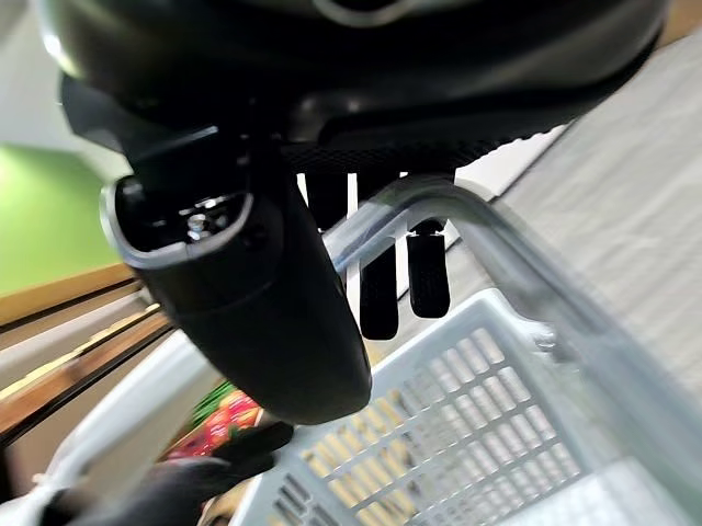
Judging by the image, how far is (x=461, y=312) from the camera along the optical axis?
28.7 centimetres

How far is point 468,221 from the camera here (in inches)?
4.10

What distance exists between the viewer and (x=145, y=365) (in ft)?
0.43

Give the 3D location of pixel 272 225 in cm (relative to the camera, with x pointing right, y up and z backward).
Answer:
(-1.3, 0.8, -5.6)

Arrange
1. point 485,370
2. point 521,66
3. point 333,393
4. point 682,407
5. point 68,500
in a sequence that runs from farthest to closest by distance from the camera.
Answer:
point 485,370 → point 68,500 → point 682,407 → point 333,393 → point 521,66

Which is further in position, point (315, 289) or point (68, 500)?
point (68, 500)

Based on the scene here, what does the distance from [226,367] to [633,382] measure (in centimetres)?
13.1

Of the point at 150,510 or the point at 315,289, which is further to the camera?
the point at 150,510

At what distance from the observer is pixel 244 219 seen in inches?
2.13

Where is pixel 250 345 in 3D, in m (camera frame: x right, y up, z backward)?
(-0.020, -0.014, -0.065)

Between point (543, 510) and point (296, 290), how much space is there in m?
0.37

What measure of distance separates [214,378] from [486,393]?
0.829 feet

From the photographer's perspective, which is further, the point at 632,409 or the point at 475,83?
the point at 632,409

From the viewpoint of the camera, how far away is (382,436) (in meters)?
0.30

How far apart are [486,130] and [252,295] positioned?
0.175ft

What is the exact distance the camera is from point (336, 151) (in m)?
0.07

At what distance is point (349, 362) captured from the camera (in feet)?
0.25

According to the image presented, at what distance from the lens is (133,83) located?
49 mm

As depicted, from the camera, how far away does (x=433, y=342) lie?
29.1 centimetres

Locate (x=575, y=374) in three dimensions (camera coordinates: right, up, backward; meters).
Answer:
(0.086, -0.038, -0.125)

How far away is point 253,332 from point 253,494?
287mm

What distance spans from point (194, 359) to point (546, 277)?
12.8cm

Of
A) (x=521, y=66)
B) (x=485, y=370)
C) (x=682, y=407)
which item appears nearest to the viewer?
(x=521, y=66)
